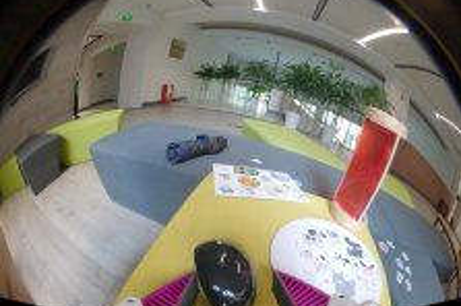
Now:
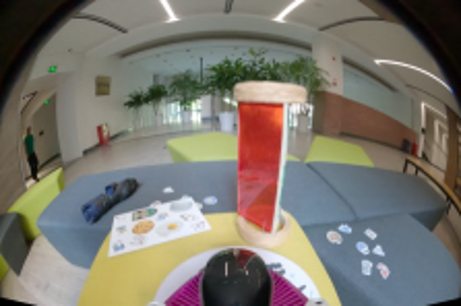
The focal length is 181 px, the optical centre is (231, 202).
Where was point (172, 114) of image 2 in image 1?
[239, 97]
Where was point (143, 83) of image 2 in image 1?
[218, 59]
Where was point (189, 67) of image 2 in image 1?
[266, 58]
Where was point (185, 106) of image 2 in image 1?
[253, 93]
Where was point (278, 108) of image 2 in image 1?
[392, 136]
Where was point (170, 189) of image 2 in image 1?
[258, 160]
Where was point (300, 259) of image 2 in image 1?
[369, 248]
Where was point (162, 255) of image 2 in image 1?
[272, 209]
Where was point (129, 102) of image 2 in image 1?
[199, 72]
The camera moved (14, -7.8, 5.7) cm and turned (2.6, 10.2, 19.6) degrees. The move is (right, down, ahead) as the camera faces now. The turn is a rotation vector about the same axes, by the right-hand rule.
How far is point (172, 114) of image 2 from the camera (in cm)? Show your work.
Same point in image 1: (239, 97)
Lens distortion: too large to triangulate
Estimated depth ~ 540.3 cm
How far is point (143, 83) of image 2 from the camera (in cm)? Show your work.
Same point in image 1: (218, 59)
Lens distortion: too large to triangulate
Estimated depth ~ 541.2 cm
